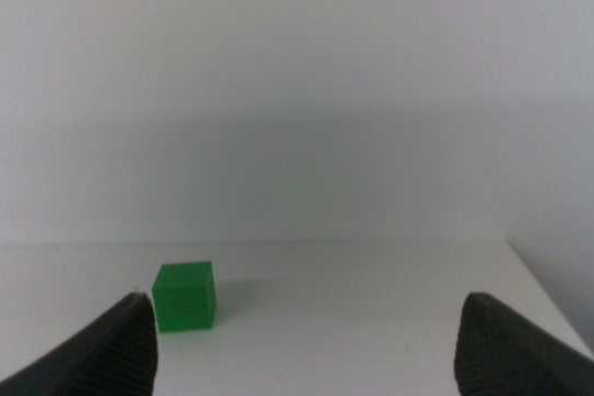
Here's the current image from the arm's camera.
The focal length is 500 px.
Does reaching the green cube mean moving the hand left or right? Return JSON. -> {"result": "left"}
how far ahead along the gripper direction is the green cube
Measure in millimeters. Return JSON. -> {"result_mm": 311}
